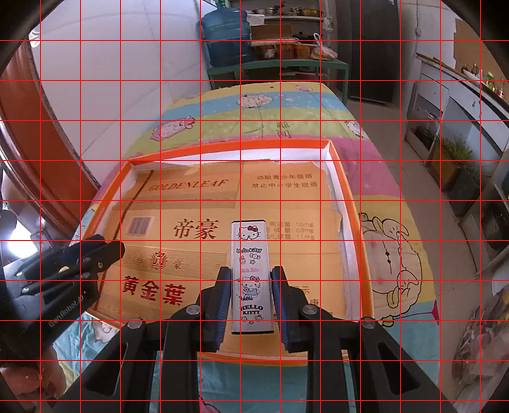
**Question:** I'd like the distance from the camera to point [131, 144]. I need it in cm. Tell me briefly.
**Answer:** The depth is 38.4 cm.

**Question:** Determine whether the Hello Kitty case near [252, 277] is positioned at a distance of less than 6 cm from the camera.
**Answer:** No.

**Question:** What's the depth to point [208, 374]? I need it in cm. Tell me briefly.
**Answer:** Depth: 11.6 cm.

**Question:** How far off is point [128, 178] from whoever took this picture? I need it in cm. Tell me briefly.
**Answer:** The camera is 25.8 cm from point [128, 178].

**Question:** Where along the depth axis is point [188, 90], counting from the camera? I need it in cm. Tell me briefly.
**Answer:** About 66.1 cm from the camera.

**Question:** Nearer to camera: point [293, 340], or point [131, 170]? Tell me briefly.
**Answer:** It looks like point [293, 340] is nearer.

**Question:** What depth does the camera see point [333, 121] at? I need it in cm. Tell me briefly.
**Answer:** Estimated at 30.6 cm.

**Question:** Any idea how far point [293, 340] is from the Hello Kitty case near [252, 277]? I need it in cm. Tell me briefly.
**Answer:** Roughly 5.8 cm.

